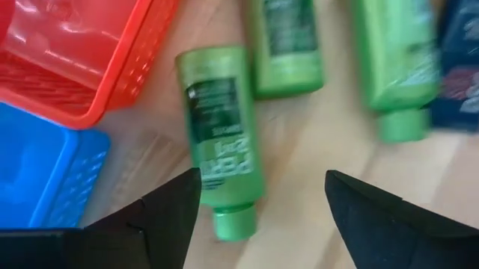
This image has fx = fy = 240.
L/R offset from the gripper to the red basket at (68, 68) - left 13.0 cm
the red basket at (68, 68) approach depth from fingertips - 7.4 cm
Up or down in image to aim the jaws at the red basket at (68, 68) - up
